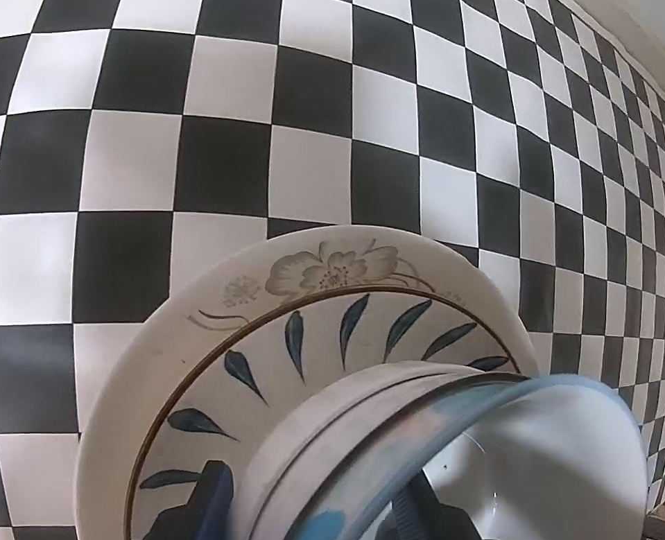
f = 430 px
what depth is the blue-leaf plate at (x=308, y=337) at
about 5.4 inches
Point to the black-and-white checkered cloth.
(x=30, y=166)
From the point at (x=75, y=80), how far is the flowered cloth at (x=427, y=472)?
I can't spot any flowered cloth.
